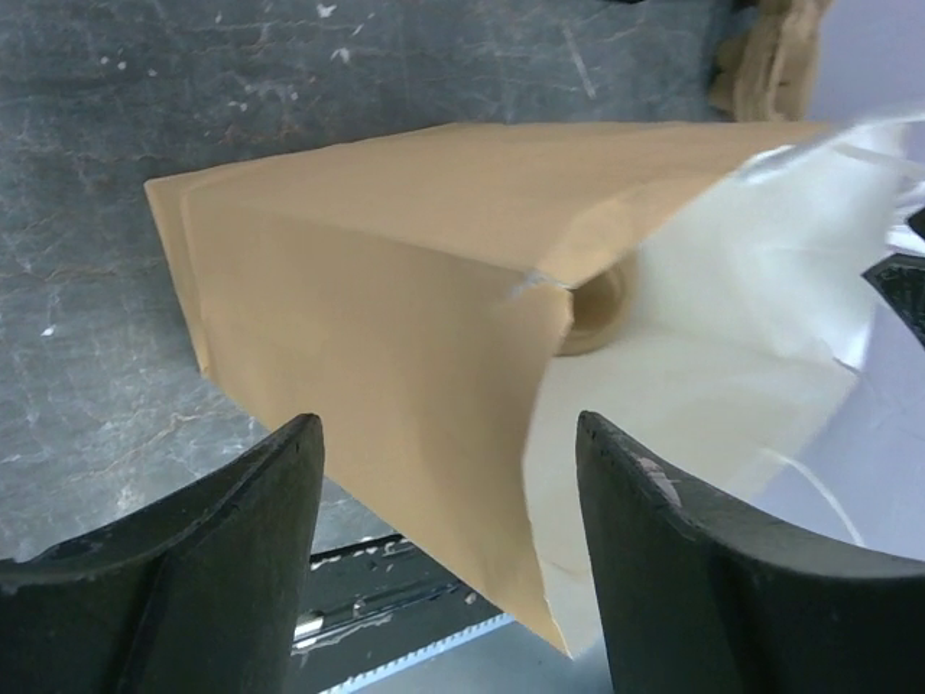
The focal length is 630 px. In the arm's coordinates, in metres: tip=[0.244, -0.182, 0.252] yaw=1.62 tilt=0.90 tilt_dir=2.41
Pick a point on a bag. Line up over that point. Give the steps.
Bag: pixel (392, 263)
Where the gripper would land: (138, 287)
Offset right in the picture ≈ 0.010 m
Offset up in the picture ≈ 0.035 m
Picture right, in the arm's axes = (cos(yaw), sin(yaw)) = (cos(1.62), sin(1.62)) = (-0.049, 0.999)
Picture up, in the arm's axes = (-sin(yaw), cos(yaw)) = (-0.999, -0.049)
Move = offset right × picture right + offset up × picture up = 0.010 × (-0.049, 0.999) + 0.035 × (-0.999, -0.049) = (-0.035, 0.008) m
Goal = tip + move = (0.244, -0.182) + (-0.035, 0.008) = (0.209, -0.174) m
Length of the move = √((-0.035)² + 0.008²) = 0.036 m
Already lined up (within 0.02 m)? 0.036 ≥ 0.02, so no
